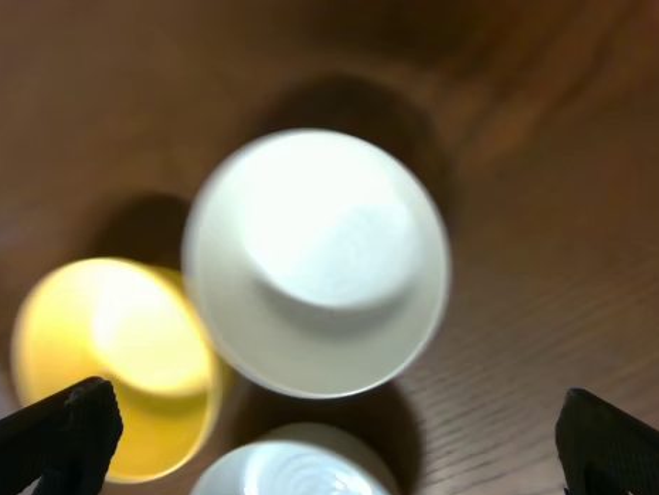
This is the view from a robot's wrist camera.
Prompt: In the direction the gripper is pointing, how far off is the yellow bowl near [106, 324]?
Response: Along the gripper's pointing direction, the yellow bowl near [106, 324] lies ahead of the fingertips by 0.163m.

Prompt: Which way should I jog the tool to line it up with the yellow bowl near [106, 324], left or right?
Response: The lateral correction needed for the yellow bowl near [106, 324] is to the left.

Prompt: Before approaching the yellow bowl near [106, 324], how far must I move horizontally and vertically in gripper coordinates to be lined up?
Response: To line the gripper up with the yellow bowl near [106, 324] in its own frame, it should move 0.138m to the left and 0.084m down.

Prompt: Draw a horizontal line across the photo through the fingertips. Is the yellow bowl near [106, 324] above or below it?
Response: The yellow bowl near [106, 324] appears above the fingertips in the photo.

